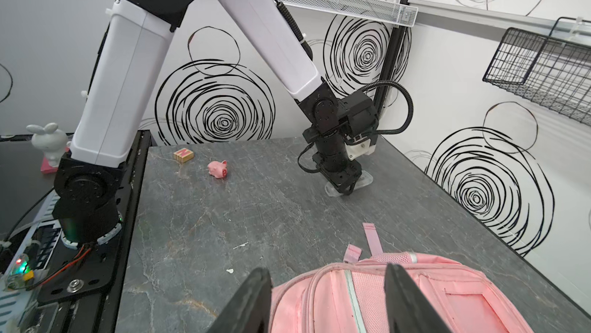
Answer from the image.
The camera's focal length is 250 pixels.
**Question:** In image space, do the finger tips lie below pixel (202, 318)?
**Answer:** No.

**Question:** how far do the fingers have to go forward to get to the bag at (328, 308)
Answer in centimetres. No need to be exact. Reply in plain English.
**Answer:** The gripper's remaining advance to be level with the bag is 8 cm.

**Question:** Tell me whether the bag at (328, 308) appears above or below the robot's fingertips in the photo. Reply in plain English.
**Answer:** The bag at (328, 308) appears below the robot's fingertips in the photo.

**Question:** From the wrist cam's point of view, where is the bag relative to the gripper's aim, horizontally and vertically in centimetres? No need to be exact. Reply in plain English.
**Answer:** Aiming the tool tip at the bag without moving forward requires 0 cm right and 16 cm down.

